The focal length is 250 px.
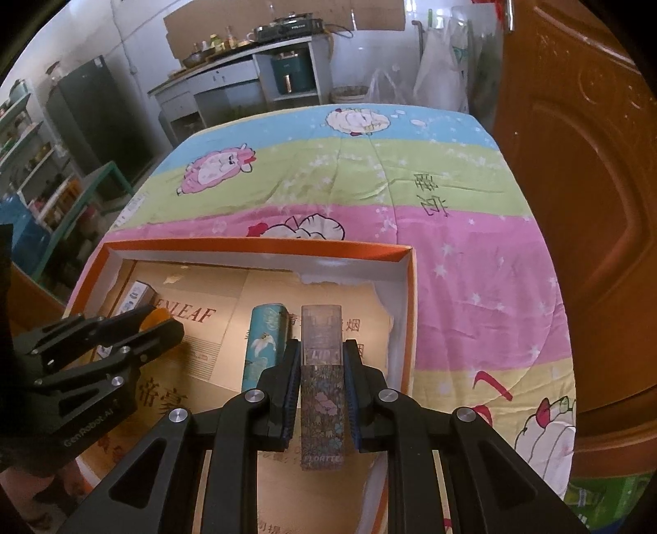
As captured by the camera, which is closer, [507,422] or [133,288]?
[507,422]

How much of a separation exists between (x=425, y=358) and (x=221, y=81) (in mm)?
1688

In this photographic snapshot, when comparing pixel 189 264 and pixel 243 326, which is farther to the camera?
pixel 189 264

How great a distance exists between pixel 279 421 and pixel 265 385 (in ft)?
0.063

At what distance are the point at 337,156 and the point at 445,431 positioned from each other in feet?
0.850

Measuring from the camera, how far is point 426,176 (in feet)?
0.700

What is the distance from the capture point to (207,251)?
0.172 metres

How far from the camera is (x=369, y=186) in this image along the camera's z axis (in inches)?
8.40

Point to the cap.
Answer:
[158, 316]

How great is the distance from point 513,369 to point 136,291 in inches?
11.26

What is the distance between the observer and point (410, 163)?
22.8 centimetres

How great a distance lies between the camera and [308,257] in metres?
0.155

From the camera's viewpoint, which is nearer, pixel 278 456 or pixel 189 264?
pixel 278 456

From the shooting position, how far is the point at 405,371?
104mm

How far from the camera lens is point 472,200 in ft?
0.622

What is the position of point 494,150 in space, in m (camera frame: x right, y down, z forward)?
(0.213, -0.163, 0.232)

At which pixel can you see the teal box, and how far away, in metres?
(263, 349), 0.133 metres

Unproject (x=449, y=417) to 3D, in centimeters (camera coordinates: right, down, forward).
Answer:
(4.1, 4.4, 6.7)

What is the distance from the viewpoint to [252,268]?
17.9cm
